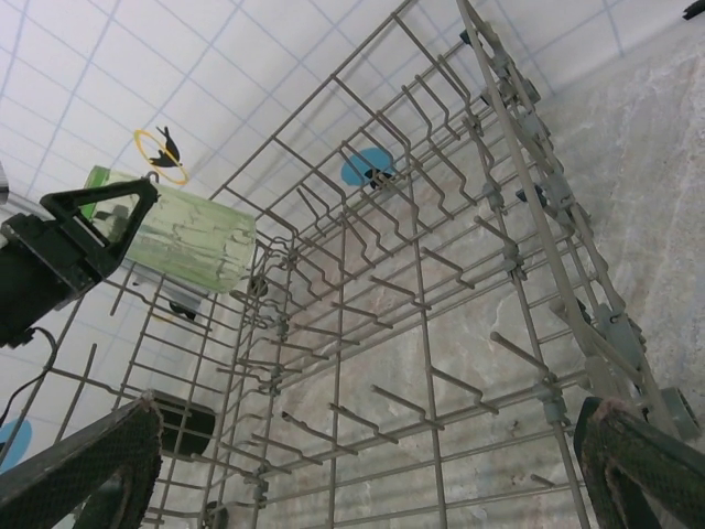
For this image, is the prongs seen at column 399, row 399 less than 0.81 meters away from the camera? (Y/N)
Y
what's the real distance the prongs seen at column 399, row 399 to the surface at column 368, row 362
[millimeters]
73 millimeters
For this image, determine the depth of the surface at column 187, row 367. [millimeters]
815 millimeters
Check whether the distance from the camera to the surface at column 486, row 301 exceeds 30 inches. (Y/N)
N
